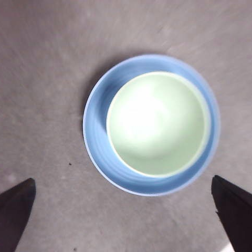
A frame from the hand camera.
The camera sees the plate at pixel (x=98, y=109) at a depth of 0.338 metres.
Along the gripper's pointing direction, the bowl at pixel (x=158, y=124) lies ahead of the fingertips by 0.237 metres.
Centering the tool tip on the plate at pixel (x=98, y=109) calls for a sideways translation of 0.038 metres left.
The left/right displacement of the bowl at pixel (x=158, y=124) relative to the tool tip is 0.051 metres right.
